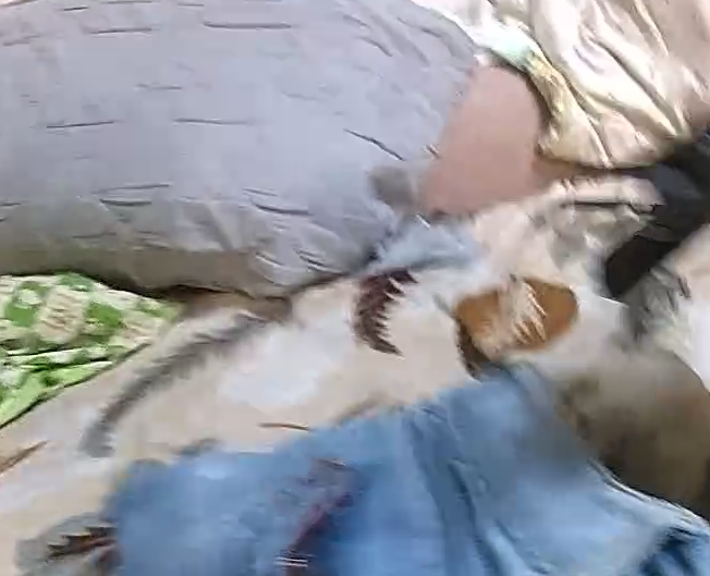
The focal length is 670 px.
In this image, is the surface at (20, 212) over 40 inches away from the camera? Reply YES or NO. NO
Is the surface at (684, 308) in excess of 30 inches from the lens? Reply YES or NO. NO
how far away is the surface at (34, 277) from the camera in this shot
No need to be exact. 23 inches
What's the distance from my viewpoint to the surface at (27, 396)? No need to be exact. 20 inches
